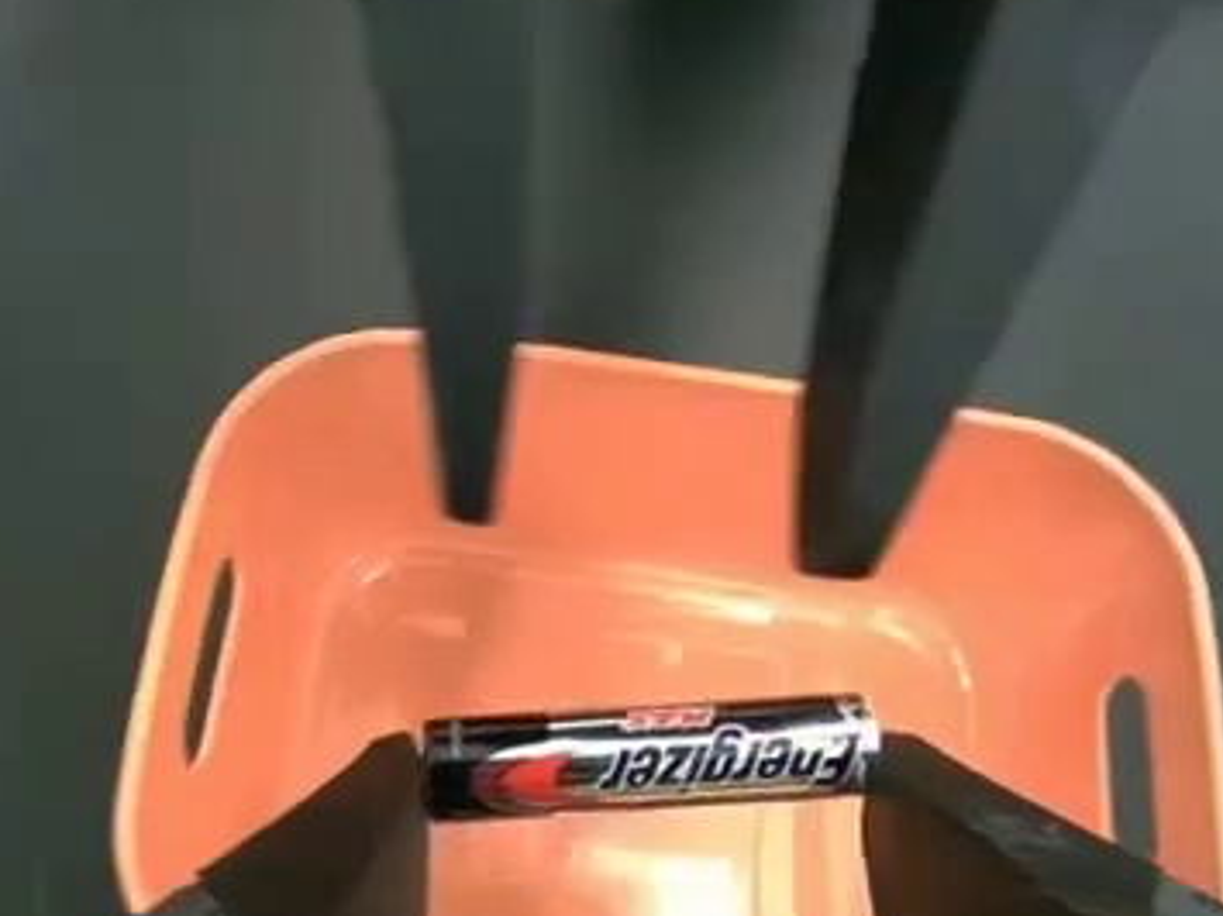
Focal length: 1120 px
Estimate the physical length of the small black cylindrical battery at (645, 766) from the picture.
About 4.3 cm.
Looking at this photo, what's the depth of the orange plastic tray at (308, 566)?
About 20.8 cm.
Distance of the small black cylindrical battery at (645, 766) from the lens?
About 10.5 cm.
